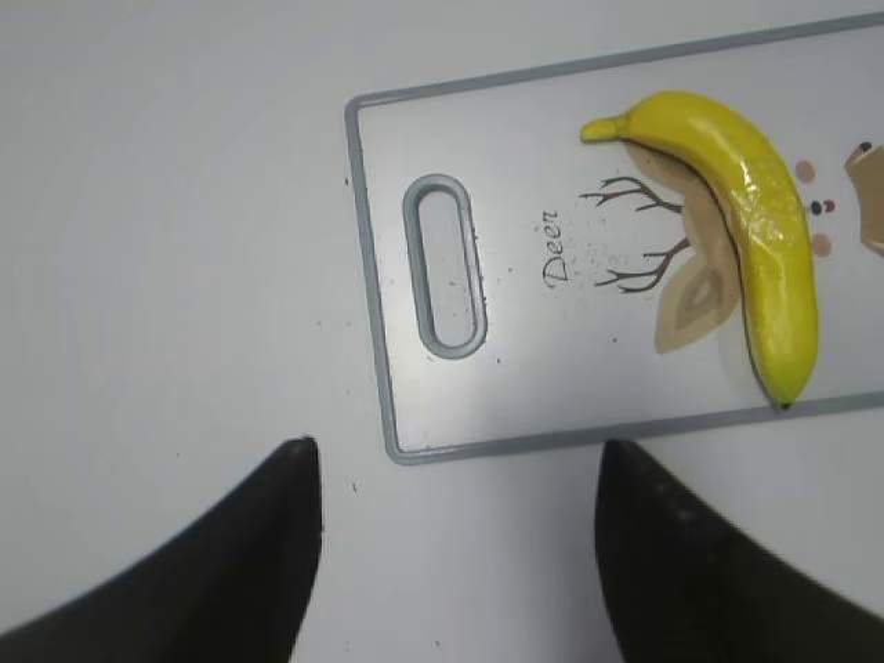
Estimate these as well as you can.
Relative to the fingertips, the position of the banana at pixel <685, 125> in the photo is higher.
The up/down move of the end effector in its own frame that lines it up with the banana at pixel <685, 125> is 0.037 meters up.
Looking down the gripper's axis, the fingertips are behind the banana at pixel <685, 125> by 0.273 meters.
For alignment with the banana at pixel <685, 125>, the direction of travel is right.
